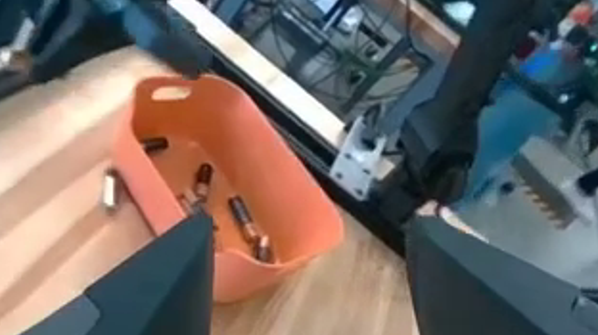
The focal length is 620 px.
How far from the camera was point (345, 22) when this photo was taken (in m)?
3.109

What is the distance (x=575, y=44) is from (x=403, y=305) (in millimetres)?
1408

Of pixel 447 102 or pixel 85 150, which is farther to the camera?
pixel 447 102

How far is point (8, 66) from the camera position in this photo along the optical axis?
1.751 feet

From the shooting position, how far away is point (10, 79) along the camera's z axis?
52.4cm

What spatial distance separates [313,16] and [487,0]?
2.436 metres

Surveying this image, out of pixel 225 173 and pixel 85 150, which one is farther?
pixel 225 173

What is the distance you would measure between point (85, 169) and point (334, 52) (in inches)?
101.63

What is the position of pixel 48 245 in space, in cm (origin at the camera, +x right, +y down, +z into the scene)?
(-18.5, 5.8, 45.1)

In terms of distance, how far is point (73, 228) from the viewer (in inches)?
18.72

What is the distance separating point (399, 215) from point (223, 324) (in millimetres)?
296

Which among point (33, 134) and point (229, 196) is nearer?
point (33, 134)

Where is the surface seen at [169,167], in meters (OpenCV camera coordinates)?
(-0.124, 0.000, 0.587)

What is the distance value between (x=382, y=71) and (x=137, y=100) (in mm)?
2589

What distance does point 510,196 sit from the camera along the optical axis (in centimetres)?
355.3

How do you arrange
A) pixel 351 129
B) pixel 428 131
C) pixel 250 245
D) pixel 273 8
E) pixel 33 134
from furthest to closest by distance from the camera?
pixel 273 8 → pixel 351 129 → pixel 428 131 → pixel 250 245 → pixel 33 134

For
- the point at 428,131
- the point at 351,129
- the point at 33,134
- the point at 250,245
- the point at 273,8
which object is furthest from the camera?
the point at 273,8

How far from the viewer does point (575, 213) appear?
3.936 meters

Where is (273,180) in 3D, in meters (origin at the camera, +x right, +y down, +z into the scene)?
(-0.026, 0.012, 0.599)

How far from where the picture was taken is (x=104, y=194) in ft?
1.688

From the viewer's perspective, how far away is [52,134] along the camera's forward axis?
52.7cm

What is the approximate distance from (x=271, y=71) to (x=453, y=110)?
307 mm

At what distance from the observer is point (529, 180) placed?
3859 millimetres
